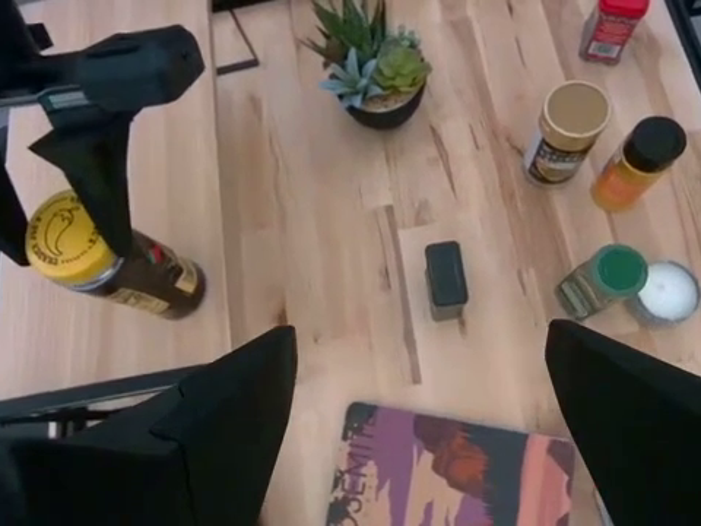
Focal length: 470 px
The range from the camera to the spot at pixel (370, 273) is 51.0 cm.
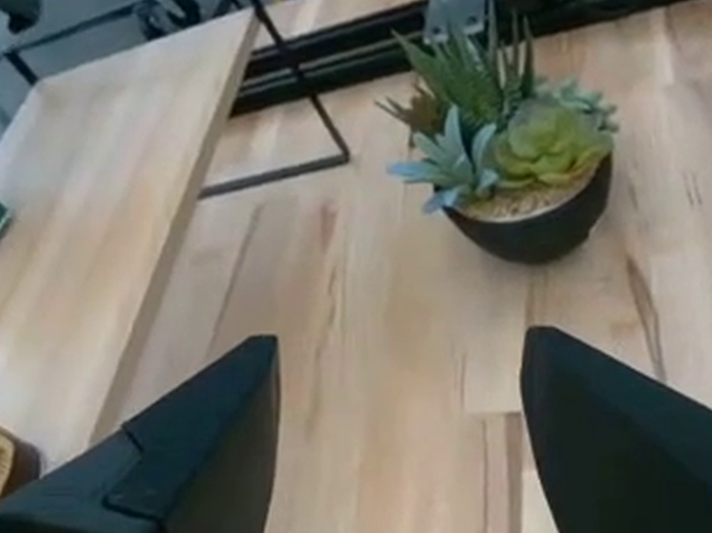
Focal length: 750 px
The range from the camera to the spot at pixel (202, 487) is 6.7 cm.
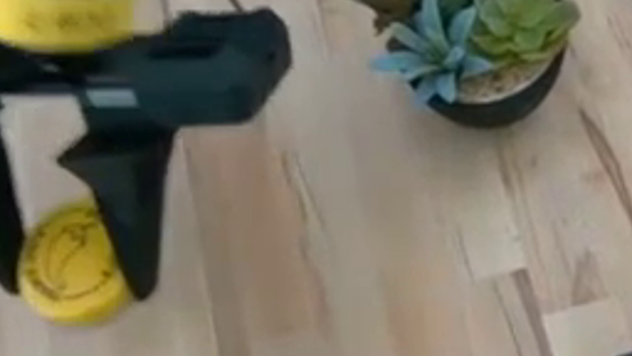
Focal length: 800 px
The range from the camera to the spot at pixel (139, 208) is 28.8 cm.
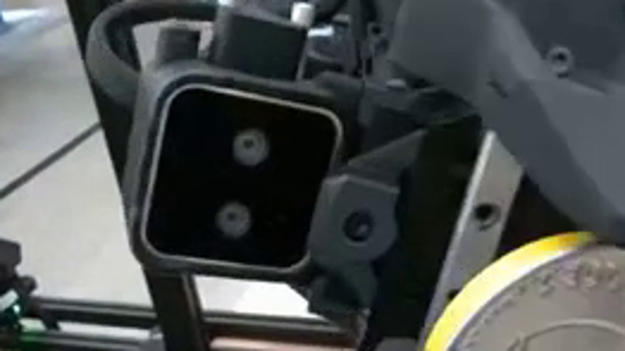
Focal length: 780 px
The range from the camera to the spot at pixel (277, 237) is 18.5 cm.
